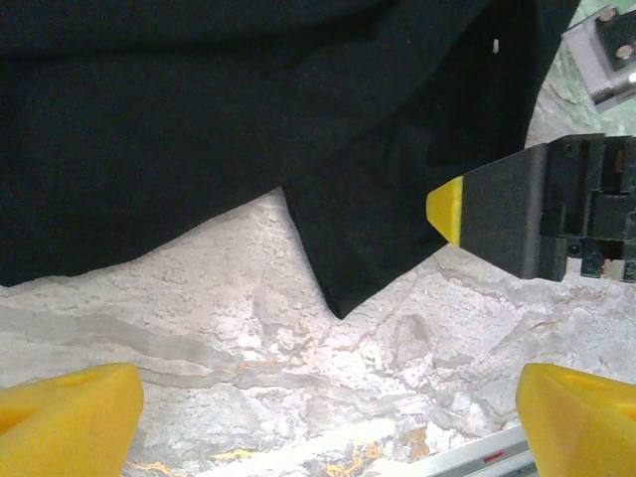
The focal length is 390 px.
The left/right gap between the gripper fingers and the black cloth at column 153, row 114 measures 81 mm to the left.
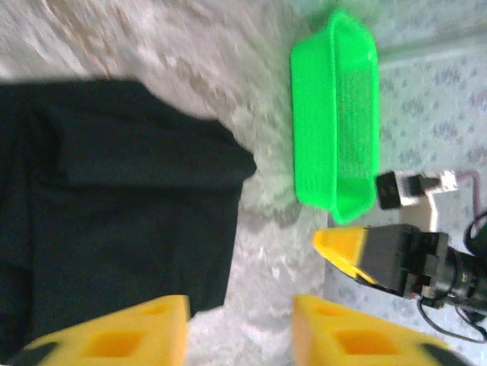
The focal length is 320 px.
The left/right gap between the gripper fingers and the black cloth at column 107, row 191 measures 123 mm to the left.
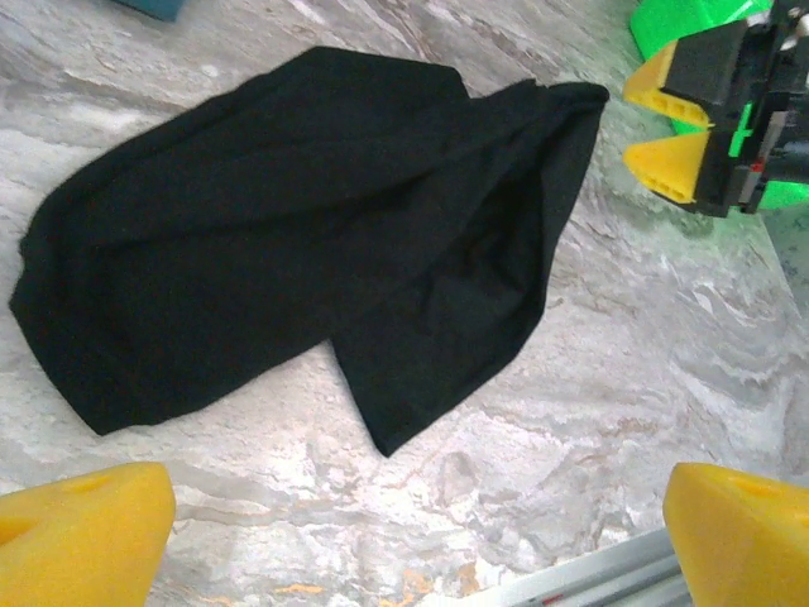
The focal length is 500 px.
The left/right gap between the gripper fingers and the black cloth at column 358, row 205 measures 40 mm to the left.
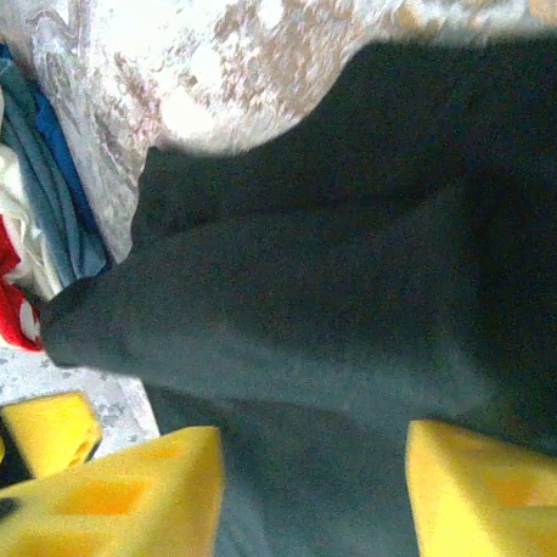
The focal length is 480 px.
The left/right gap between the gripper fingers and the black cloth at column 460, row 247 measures 21 mm to the right.
